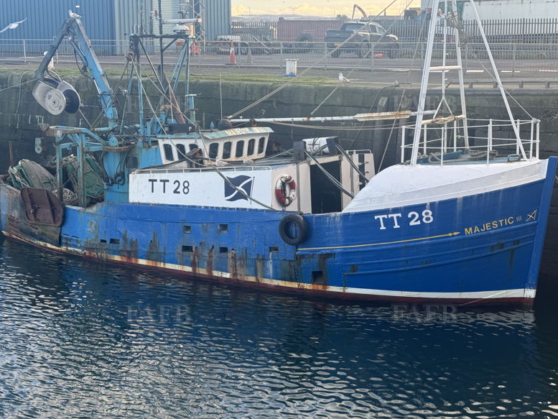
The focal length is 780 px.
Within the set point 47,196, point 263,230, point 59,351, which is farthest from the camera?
point 47,196

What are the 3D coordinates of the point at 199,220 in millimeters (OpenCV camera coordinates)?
(-1874, 253, 18437)

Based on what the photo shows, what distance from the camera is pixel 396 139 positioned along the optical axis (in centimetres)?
2064

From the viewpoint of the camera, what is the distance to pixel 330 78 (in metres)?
25.5

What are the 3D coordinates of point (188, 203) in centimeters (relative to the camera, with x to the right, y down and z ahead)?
(-214, -14, 1853)

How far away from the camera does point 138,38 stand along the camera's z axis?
20.1 meters

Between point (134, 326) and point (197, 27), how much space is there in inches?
1061

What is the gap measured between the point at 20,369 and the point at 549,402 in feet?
29.7

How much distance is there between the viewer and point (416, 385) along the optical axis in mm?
13202

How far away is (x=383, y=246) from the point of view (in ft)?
53.7

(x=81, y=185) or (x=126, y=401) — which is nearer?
(x=126, y=401)

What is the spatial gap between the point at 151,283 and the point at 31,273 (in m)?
3.35

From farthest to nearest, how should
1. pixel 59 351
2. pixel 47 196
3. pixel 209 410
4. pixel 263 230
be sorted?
pixel 47 196, pixel 263 230, pixel 59 351, pixel 209 410

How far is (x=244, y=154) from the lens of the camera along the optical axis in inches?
779

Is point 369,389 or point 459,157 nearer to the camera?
point 369,389

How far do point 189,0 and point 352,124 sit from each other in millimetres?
20941

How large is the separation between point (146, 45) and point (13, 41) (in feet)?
27.0

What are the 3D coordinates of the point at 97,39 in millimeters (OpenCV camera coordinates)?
(-9029, -8462, 39044)

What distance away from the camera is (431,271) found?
53.1 feet

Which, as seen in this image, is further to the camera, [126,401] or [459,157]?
[459,157]

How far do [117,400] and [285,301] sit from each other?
5.41m

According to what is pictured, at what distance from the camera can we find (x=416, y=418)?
40.0ft

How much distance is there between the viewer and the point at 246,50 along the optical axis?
38.2m
